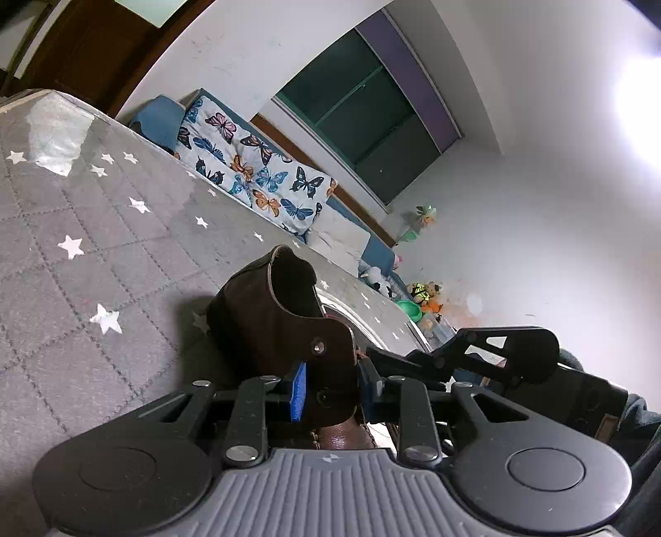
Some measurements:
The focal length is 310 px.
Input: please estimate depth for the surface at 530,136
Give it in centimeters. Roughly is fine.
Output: Looks like 244 centimeters.
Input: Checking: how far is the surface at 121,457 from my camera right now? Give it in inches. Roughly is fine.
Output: That's 2 inches.
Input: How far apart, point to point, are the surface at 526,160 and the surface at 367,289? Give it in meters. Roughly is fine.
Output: About 2.89 meters.
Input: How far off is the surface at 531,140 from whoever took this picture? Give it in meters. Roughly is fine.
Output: 2.49 meters.
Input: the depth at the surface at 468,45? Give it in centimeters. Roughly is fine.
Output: Roughly 178 centimeters.
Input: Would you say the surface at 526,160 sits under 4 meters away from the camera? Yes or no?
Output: Yes.
